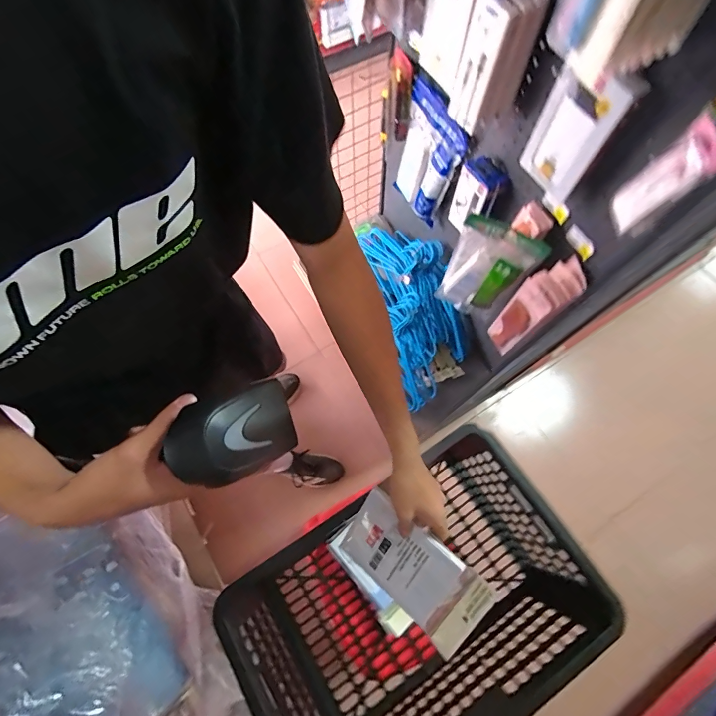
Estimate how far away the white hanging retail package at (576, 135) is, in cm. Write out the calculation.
Edges: (634, 74), (545, 194)
Actual size ≈ 22.7 cm
Apparent size = √((634 - 545)² + (194 - 74)²) = 149 px
Focal length ≈ 390 px
Depth = focal length × actual size / apparent size = 390 × 22.7 / 149 = 59.4 cm
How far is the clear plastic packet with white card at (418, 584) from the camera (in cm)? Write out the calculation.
Edges: (358, 512), (474, 629)
Actual size ≈ 22.5 cm
Apparent size = √((474 - 358)² + (629 - 512)²) = 165 px
Depth = focal length × actual size / apparent size = 390 × 22.5 / 165 = 53.2 cm
